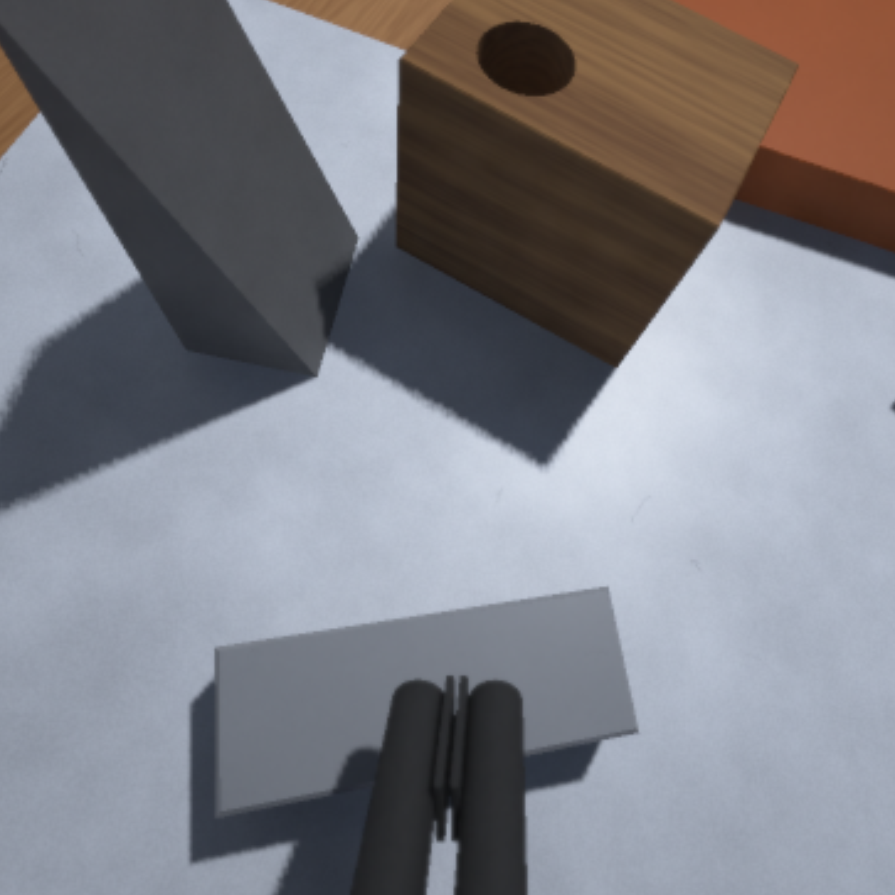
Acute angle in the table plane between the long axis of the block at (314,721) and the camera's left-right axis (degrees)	8
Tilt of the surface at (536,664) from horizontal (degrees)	0
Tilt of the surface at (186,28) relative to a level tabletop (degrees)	72
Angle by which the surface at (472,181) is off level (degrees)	90
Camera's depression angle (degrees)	72
